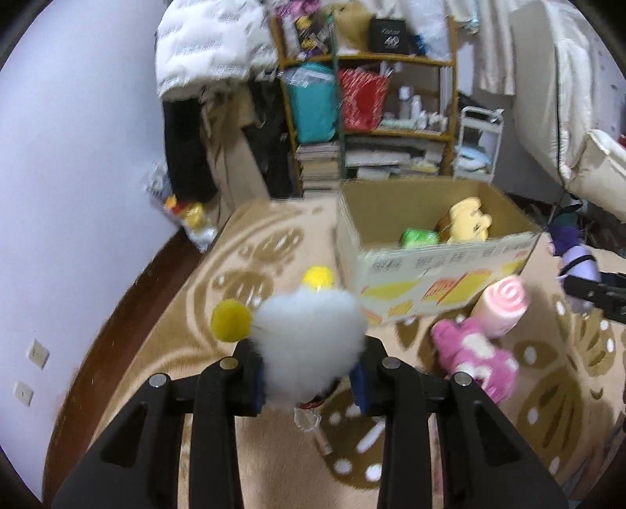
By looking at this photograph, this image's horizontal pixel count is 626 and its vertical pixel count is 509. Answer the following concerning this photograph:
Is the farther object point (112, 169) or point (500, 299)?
point (112, 169)

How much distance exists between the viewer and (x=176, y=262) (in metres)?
1.12

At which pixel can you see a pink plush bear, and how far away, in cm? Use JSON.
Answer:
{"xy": [475, 356], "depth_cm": 17.3}

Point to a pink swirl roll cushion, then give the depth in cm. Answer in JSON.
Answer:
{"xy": [505, 305], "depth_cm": 19.9}

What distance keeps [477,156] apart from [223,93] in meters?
1.07

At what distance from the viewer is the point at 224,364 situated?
0.251 ft

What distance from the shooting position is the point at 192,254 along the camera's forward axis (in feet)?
3.82

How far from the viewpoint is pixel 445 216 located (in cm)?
32.9

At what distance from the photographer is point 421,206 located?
32.1 cm

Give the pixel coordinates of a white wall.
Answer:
(78, 196)

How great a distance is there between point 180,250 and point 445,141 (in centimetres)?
137.5

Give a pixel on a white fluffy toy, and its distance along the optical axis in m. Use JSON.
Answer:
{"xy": [309, 345], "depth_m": 0.082}

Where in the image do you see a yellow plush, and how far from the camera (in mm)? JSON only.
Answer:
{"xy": [468, 219], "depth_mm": 293}

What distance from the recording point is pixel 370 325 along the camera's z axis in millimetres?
259

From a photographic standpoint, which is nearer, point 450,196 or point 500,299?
point 500,299

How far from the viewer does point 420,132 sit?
0.82m

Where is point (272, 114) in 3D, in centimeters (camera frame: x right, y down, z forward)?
(-17.0, -64.6, 97.1)

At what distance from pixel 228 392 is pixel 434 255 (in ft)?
0.62

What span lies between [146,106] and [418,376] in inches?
48.86

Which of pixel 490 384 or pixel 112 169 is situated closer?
pixel 490 384

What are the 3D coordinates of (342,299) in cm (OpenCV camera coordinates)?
(1.4, 1.8, 9.7)

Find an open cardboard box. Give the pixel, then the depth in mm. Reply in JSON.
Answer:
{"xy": [442, 270], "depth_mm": 206}

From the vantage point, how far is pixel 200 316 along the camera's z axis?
316 mm
